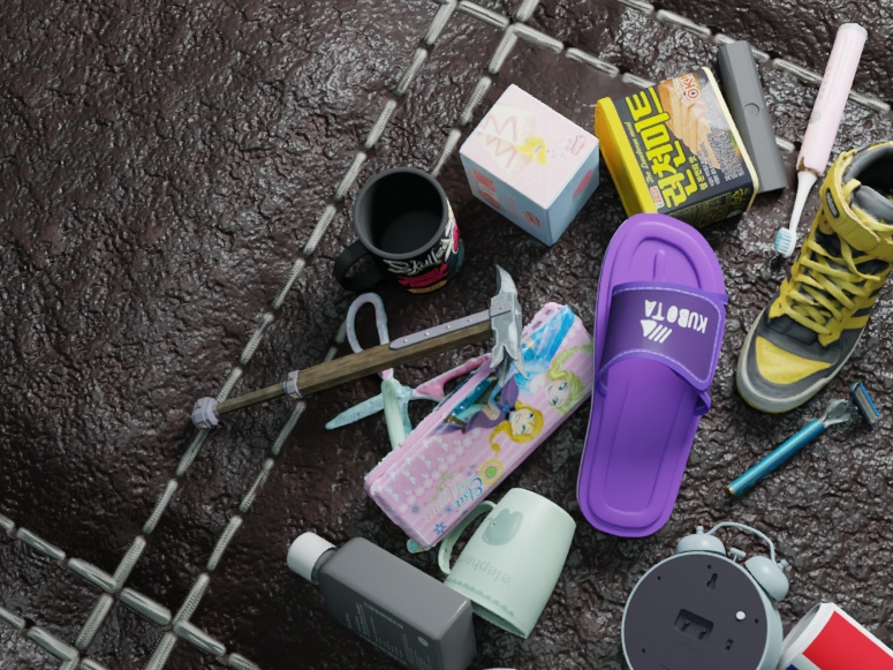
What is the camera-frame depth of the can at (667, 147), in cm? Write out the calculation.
Opposite edges: (651, 86), (703, 227)
Actual size parallel to the image plane ≈ 13.2 cm
Size in pixels = √((703 - 651)² + (227 - 86)²) = 150 px
Focal length ≈ 1060 px
Depth = focal length · actual size / size in pixels = 1060 · 13.2 / 150 = 93.3 cm
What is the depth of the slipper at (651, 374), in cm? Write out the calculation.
Opposite edges: (671, 217), (637, 537)
Actual size parallel to the image plane ≈ 26.0 cm
Size in pixels = √((671 - 637)² + (537 - 217)²) = 322 px
Depth = focal length · actual size / size in pixels = 1060 · 26.0 / 322 = 85.6 cm
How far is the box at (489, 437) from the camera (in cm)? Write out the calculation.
Opposite edges: (389, 519), (584, 326)
Actual size parallel to the image plane ≈ 23.7 cm
Size in pixels = √((584 - 389)² + (519 - 326)²) = 274 px
Depth = focal length · actual size / size in pixels = 1060 · 23.7 / 274 = 91.7 cm
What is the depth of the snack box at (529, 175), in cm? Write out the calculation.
Opposite edges: (476, 126), (587, 201)
Actual size parallel to the image plane ≈ 11.8 cm
Size in pixels = √((587 - 476)² + (201 - 126)²) = 134 px
Depth = focal length · actual size / size in pixels = 1060 · 11.8 / 134 = 93.3 cm
